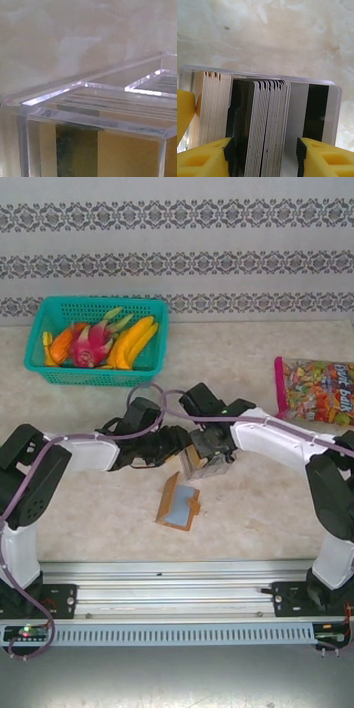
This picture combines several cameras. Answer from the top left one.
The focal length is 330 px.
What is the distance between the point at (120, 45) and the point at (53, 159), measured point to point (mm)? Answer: about 59 millimeters
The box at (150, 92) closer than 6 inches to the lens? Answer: yep
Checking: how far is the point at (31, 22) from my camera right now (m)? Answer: about 0.10 meters
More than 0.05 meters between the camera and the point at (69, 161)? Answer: yep
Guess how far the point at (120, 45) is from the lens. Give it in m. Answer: about 0.14 meters
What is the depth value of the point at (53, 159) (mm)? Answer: about 97 millimeters
